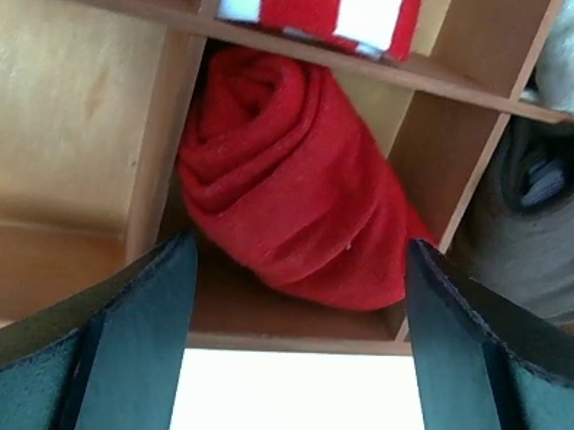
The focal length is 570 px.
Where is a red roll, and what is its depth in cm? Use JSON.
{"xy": [289, 185], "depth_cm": 14.3}
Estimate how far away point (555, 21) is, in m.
0.152
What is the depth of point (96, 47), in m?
0.158
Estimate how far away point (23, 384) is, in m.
0.065
